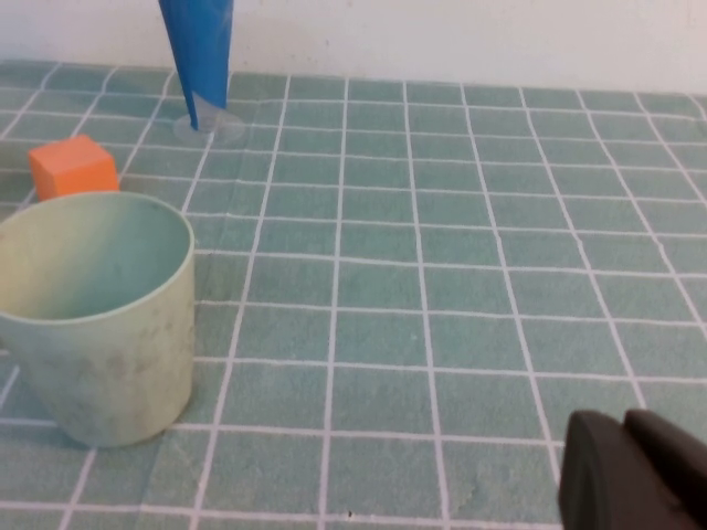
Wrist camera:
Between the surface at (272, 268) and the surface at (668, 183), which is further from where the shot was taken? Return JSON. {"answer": "surface at (668, 183)"}
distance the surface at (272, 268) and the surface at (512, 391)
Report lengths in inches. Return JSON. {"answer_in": 4.9}
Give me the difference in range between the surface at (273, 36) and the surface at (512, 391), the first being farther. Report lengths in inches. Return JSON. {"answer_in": 7.5}
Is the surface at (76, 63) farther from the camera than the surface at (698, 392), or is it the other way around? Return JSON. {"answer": "surface at (76, 63)"}
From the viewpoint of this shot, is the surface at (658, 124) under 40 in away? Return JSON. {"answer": true}
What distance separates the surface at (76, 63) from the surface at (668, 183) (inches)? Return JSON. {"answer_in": 15.7}
